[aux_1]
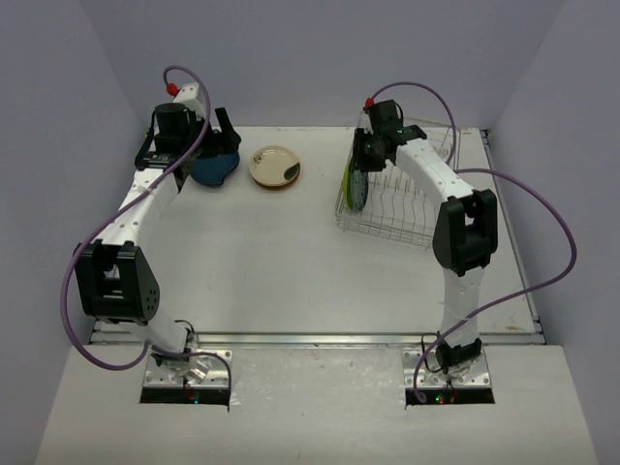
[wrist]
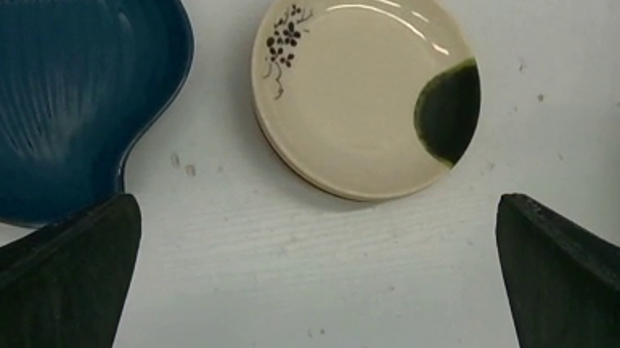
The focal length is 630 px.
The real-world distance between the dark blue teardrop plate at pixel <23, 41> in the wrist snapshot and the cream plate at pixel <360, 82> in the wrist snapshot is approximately 197 millimetres.
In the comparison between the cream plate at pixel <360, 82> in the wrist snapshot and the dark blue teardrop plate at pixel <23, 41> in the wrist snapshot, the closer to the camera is the dark blue teardrop plate.
